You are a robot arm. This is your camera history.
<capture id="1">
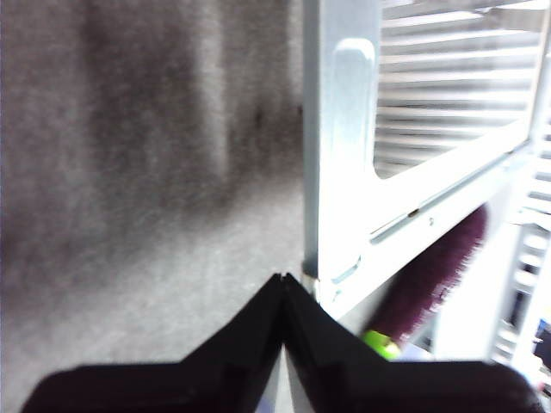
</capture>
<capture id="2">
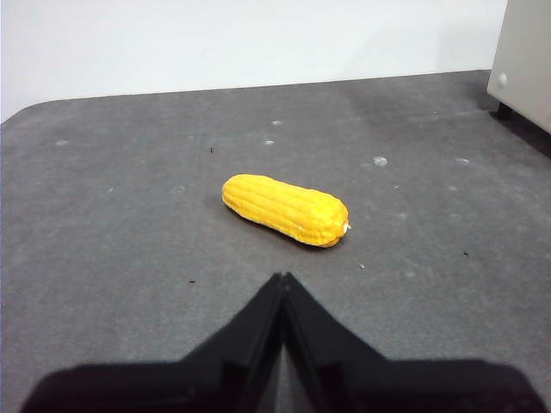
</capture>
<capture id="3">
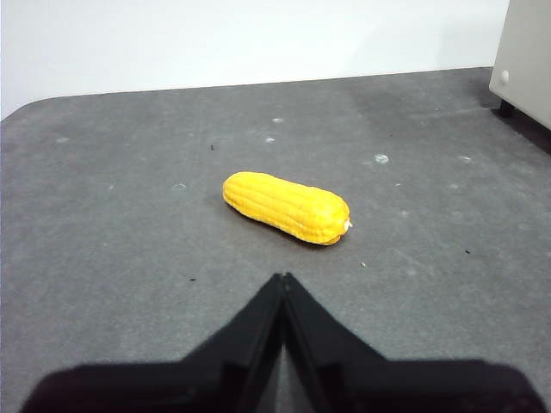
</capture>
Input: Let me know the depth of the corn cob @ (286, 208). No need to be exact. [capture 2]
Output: 13 inches.
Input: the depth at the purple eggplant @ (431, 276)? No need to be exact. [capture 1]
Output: 11 inches.
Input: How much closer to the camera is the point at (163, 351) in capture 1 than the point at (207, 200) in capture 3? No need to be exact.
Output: 10 inches.
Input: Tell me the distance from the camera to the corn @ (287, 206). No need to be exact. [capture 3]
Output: 13 inches.
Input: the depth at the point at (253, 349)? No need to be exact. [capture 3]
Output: 3 inches.
